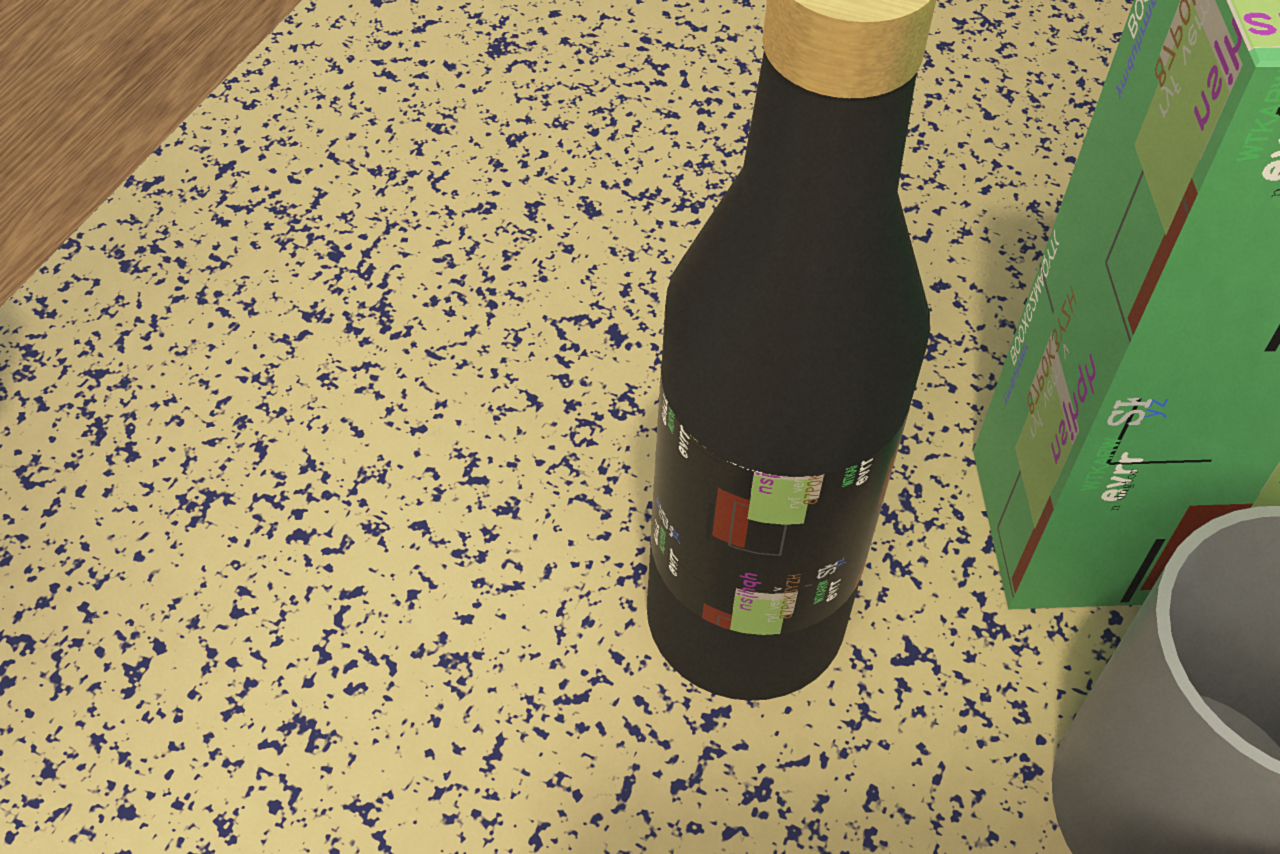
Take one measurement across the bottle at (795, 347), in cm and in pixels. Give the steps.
Actual span ≈ 5.7 cm
Opposite edges: (663, 338), (923, 356)
Span in the image = sqrt((923 - 663)^2 + (356 - 338)^2) = 261 px
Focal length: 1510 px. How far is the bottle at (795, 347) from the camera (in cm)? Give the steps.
Distance = focal length * actual span / span in the image = 1510 * 5.7 / 261 = 33.0 cm
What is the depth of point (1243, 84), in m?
0.291
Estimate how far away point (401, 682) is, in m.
0.436
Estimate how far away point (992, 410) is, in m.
0.466
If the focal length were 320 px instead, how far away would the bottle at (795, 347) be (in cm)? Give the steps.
Distance = focal length * actual span / span in the image = 320 * 5.7 / 261 = 7.0 cm
